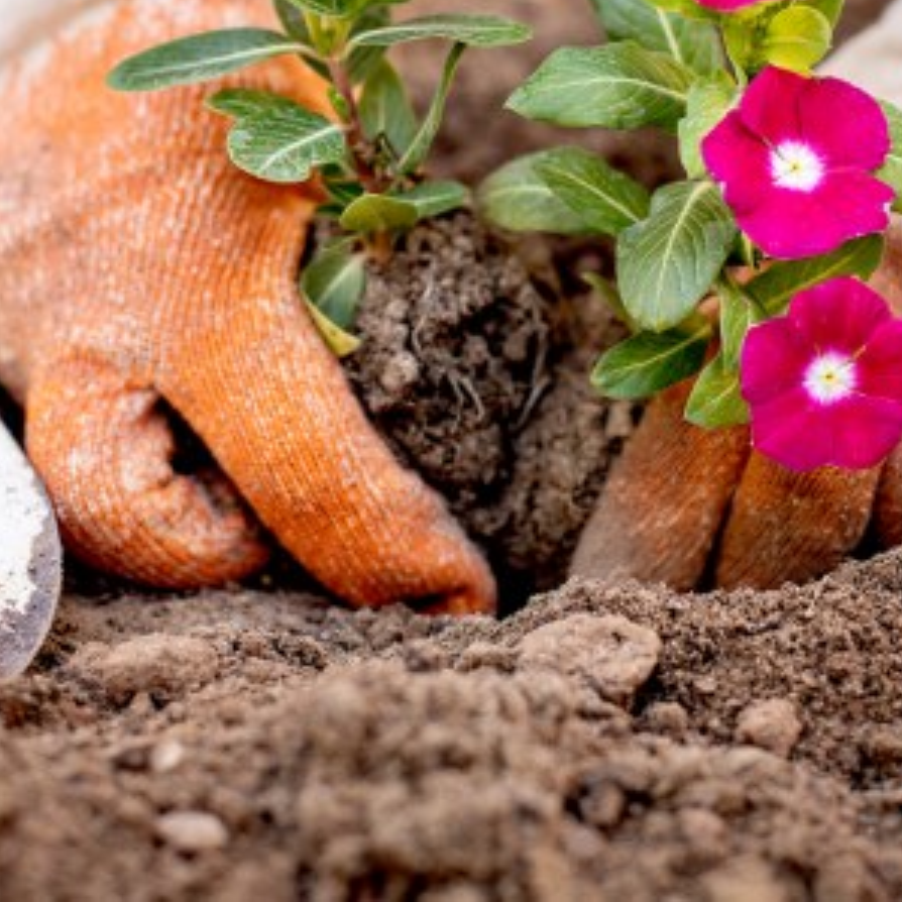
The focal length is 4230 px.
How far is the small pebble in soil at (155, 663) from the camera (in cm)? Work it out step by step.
Edges: (71, 671), (221, 659)
Real size ≈ 3.2 cm
Size in pixels = √((221 − 71)² + (671 − 659)²) = 150 px
Distance from the camera = focal length × real size / size in pixels = 4230 × 3.2 / 150 = 90.2 cm
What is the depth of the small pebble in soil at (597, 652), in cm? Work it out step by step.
Edges: (525, 634), (649, 679)
Real size ≈ 2.8 cm
Size in pixels = √((649 − 525)² + (679 − 634)²) = 132 px
Distance from the camera = focal length × real size / size in pixels = 4230 × 2.8 / 132 = 89.7 cm
